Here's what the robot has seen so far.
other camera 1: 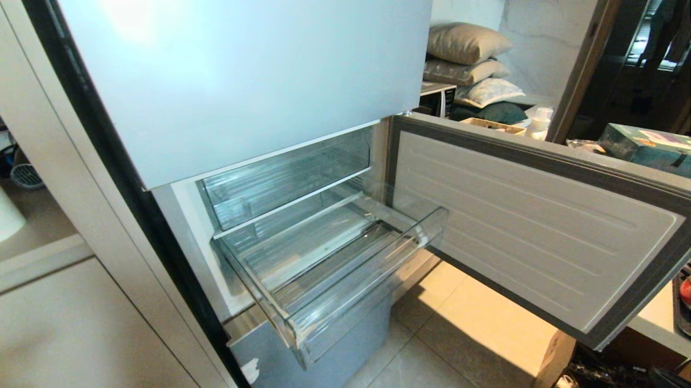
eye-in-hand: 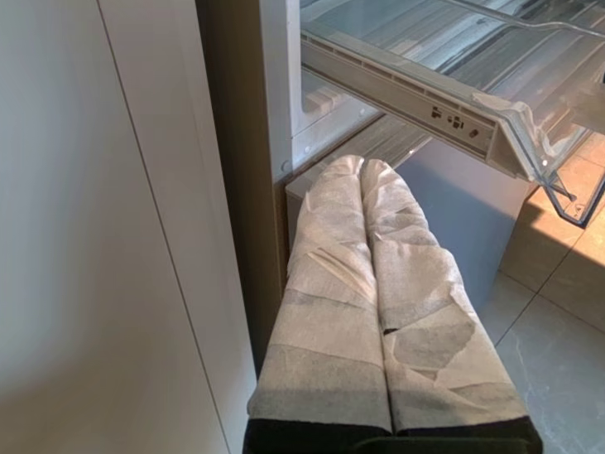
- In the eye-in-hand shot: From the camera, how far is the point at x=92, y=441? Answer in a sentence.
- In camera coordinates, the point at x=92, y=441 has a depth of 50.5 cm.
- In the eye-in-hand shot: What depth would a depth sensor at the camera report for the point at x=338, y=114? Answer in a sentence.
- Seen from the camera, the point at x=338, y=114 lies at a depth of 51.3 cm.
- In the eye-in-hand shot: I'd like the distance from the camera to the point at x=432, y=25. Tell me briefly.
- The scene depth at the point at x=432, y=25 is 58.7 cm.
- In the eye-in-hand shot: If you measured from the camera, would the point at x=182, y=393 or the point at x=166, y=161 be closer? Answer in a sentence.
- Of the point at x=166, y=161 and the point at x=182, y=393, the one nearer the lens is the point at x=166, y=161.
